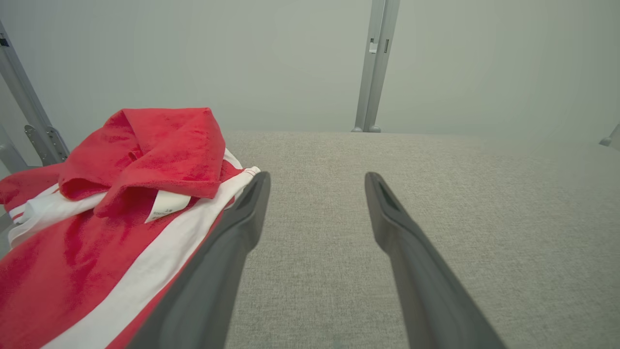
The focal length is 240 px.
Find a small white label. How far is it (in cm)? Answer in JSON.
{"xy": [171, 202], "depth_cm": 20.2}
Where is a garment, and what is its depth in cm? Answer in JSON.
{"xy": [93, 262], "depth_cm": 18.0}
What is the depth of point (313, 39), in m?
0.638
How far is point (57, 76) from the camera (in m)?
0.649
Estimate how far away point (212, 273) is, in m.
0.063
